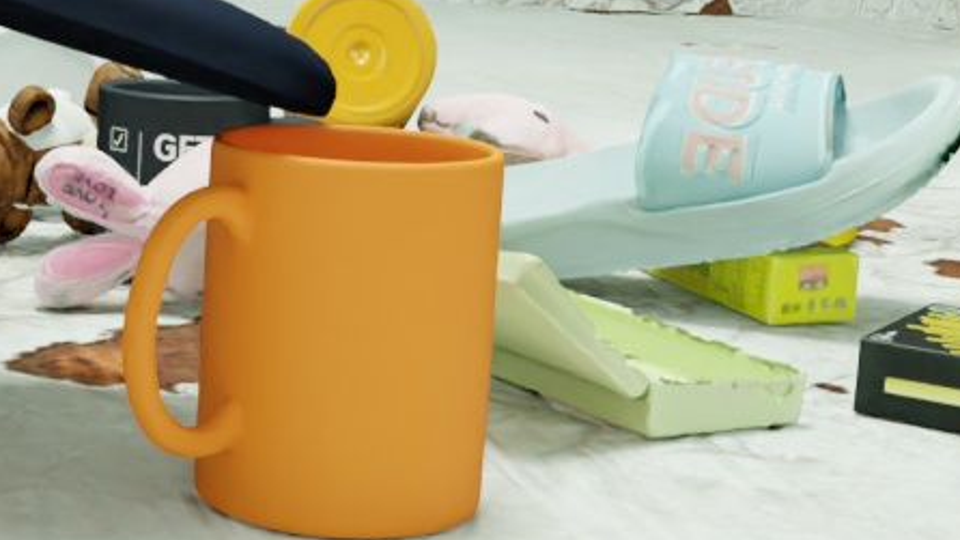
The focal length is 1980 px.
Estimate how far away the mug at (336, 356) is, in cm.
51.5
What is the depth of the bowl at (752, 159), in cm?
99.2
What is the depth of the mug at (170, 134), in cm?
81.3
